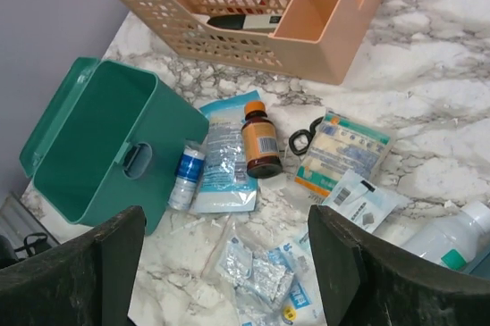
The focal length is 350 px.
gripper tip distance to the lid at (476, 210)	257 millimeters
forward gap from the gripper tips along the gripper's pointing direction to the white bottle at (446, 242)	55 millimeters
approach-axis distance from the jaw tips to the orange cap at (255, 105)	276 millimeters
sideways offset of the orange cap at (255, 105) from fingertips	28 millimeters to the right
left or right from the fingertips to the white bottle at (446, 242)	Right
